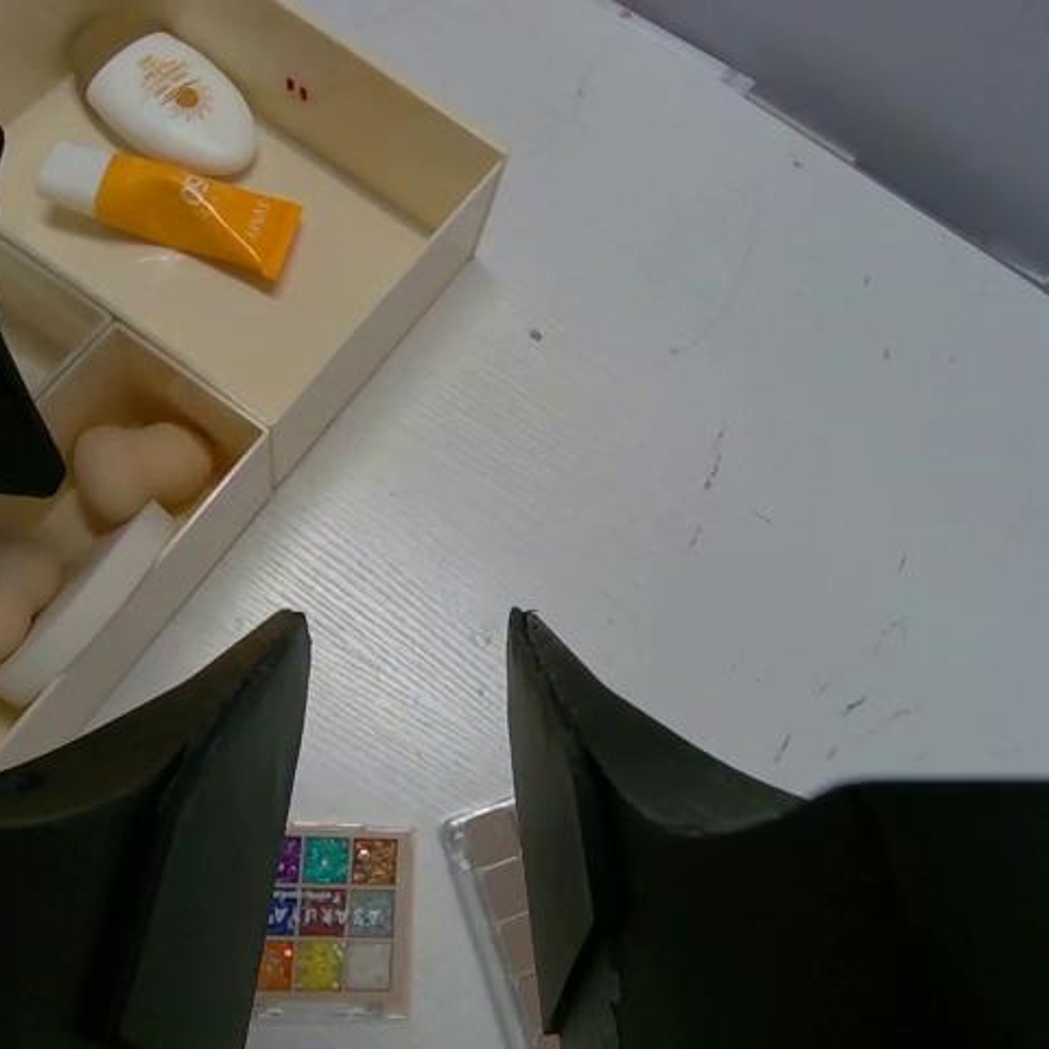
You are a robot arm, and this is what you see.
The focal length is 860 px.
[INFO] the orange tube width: 36 mm
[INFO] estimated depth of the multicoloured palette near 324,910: 333 mm
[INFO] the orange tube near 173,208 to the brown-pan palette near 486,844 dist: 313 mm
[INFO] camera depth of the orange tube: 390 mm
